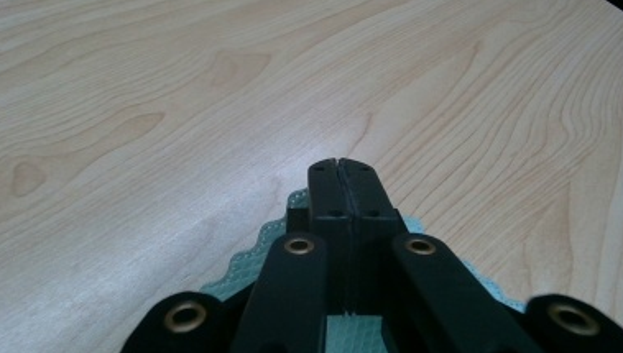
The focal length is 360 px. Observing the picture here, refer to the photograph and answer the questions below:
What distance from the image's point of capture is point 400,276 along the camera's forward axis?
0.223ft

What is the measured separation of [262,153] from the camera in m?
0.16

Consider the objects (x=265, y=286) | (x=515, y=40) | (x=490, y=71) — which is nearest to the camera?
(x=265, y=286)

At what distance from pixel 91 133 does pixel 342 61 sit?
0.440 feet

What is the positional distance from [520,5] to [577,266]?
0.21 m

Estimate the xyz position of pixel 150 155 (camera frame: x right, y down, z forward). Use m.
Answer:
(-0.070, -0.009, 0.152)

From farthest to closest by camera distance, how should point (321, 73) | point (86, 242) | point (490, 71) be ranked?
point (490, 71) > point (321, 73) > point (86, 242)

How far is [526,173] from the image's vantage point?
0.19 m

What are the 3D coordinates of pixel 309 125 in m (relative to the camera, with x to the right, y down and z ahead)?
(-0.001, -0.025, 0.178)

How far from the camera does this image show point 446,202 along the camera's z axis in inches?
6.75

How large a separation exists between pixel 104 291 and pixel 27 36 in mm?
135

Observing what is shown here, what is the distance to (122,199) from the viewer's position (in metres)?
0.14

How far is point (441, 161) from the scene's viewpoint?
18.3cm

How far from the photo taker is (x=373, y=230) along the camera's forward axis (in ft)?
0.27

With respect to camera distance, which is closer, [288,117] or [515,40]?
[288,117]

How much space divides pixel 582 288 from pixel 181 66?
0.713ft

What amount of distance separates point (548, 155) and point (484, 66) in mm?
69

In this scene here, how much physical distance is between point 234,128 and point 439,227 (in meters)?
0.10

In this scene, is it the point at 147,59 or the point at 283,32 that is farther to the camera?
the point at 283,32

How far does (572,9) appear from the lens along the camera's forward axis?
0.29 meters

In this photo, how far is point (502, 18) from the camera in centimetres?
26.2

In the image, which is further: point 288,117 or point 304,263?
point 288,117

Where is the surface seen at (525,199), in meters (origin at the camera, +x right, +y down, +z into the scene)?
(0.108, 0.012, 0.182)
